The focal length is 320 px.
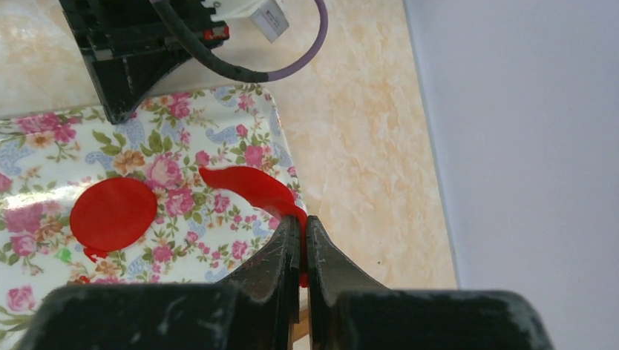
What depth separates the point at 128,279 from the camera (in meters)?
0.285

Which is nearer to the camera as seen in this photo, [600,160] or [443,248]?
[600,160]

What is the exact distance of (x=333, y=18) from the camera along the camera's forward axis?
440 mm

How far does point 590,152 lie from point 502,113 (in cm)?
11.5

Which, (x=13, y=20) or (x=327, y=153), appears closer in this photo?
(x=13, y=20)

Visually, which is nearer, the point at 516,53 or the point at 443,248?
the point at 516,53

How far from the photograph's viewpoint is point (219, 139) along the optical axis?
33.8 cm

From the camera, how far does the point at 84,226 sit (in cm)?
26.7

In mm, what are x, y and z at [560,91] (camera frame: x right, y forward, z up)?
(314, 395, 104)

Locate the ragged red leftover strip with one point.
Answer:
[253, 187]

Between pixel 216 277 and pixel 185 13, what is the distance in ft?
0.796

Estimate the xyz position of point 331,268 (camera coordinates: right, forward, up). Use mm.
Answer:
(6, 85, -25)

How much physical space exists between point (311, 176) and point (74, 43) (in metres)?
0.268

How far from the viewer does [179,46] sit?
23.2cm

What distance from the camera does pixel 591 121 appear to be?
37.7 centimetres

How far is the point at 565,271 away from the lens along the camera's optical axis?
17.02 inches

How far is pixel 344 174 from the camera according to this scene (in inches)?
17.00

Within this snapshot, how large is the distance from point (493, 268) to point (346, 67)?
0.398m
